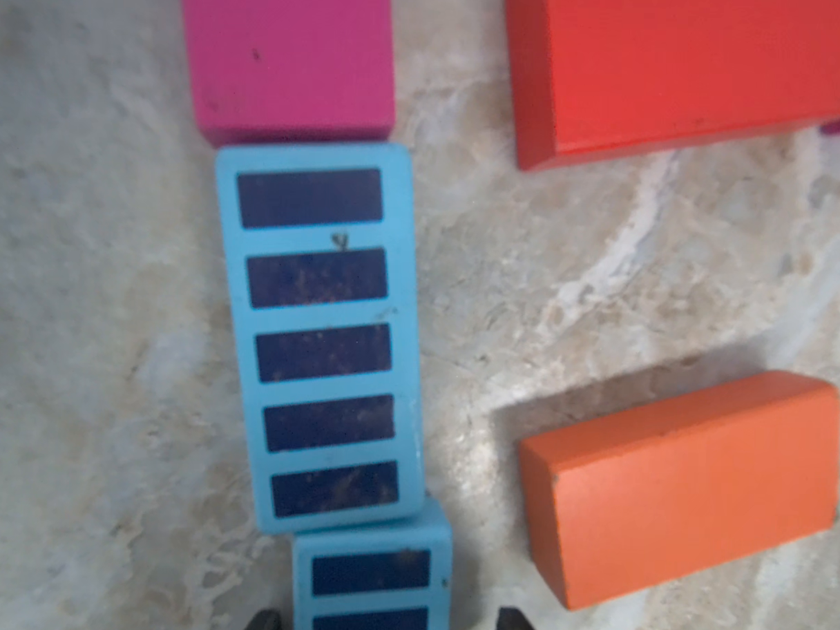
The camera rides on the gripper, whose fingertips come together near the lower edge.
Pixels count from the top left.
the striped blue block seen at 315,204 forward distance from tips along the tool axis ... 1 centimetre
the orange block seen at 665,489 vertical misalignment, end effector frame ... 3 centimetres up
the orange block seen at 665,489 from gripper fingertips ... 6 centimetres
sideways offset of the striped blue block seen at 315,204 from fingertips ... 1 centimetre to the left
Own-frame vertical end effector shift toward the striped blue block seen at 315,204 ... Up
